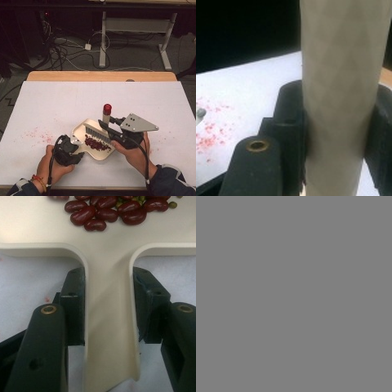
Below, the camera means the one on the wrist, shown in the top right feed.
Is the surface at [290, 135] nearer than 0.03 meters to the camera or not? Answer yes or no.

No

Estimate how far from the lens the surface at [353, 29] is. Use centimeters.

From the viewpoint of this photo, the surface at [353, 29] is 6.7 centimeters away.

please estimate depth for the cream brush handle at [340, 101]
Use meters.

The estimated depth of the cream brush handle at [340, 101] from the camera is 0.079 meters.

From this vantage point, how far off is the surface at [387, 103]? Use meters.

Along the camera's viewing axis, the surface at [387, 103] is 0.087 meters out.

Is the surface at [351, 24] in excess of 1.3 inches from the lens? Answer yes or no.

Yes

